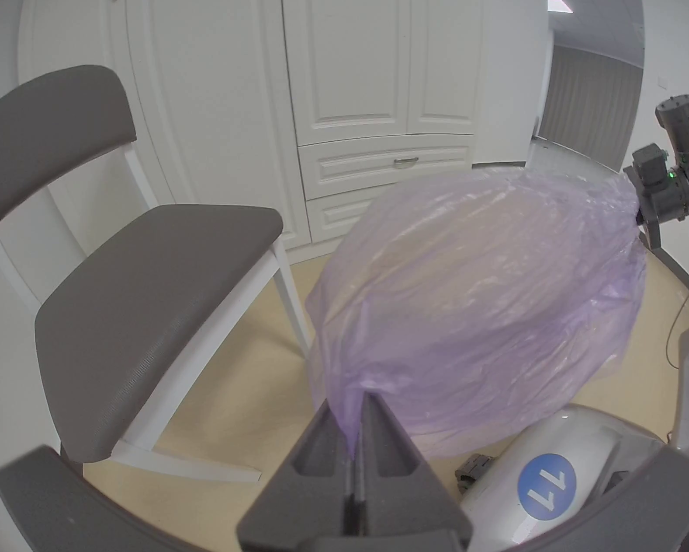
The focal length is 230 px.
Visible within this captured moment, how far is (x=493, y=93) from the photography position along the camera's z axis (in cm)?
122.8

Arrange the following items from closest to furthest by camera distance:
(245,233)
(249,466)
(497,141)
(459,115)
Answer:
1. (245,233)
2. (249,466)
3. (459,115)
4. (497,141)

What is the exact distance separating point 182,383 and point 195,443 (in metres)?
0.429

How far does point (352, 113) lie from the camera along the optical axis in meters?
0.612

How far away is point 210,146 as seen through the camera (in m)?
0.520

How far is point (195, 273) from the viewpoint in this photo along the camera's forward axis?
0.747 ft

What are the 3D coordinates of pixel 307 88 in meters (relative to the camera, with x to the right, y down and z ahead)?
(-0.107, -0.526, 0.517)

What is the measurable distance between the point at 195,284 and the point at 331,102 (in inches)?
25.17

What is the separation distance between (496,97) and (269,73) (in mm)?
1830

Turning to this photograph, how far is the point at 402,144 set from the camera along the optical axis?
73.3 centimetres

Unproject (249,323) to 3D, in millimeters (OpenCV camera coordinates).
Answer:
(-313, 158, 709)

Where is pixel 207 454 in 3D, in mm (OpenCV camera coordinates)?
(-338, 435, 412)

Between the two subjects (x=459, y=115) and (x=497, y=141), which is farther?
(x=497, y=141)

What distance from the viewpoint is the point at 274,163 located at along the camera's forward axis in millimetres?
628

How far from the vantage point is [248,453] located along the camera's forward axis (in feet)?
1.391

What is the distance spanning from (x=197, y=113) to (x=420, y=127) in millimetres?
733

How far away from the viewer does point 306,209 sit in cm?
77.3

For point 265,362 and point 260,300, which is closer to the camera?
point 265,362

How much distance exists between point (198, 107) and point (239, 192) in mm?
272

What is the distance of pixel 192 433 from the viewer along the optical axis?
0.447 metres

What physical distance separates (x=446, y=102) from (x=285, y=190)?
0.694 m

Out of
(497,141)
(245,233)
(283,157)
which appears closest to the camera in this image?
(245,233)

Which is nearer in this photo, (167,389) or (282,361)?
(167,389)
